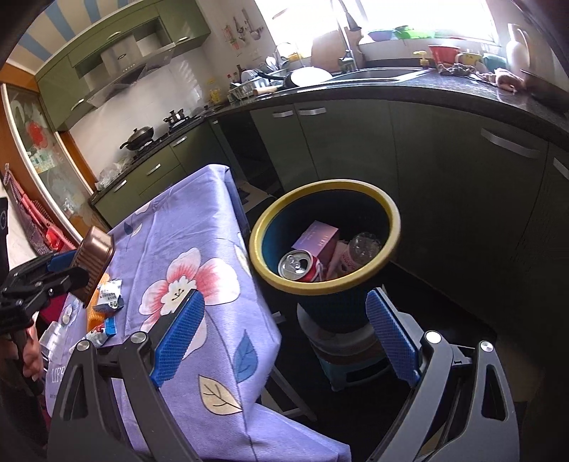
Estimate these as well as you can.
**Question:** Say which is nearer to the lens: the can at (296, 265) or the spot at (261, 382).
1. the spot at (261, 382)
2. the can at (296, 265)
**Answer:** 1

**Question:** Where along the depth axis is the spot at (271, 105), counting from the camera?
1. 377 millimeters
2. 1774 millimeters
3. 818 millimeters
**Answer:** 3

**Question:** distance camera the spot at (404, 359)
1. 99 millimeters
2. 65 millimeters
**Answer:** 2

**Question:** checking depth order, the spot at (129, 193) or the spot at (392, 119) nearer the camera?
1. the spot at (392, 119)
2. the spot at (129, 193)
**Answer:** 1

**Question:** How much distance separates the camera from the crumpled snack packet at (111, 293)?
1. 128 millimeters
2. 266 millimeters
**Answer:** 2

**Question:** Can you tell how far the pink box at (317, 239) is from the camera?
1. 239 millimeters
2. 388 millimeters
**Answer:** 2

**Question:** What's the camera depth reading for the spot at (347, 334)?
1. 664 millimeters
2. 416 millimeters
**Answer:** 2

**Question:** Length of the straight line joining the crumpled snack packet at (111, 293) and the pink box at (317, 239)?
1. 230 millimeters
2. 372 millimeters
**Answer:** 2

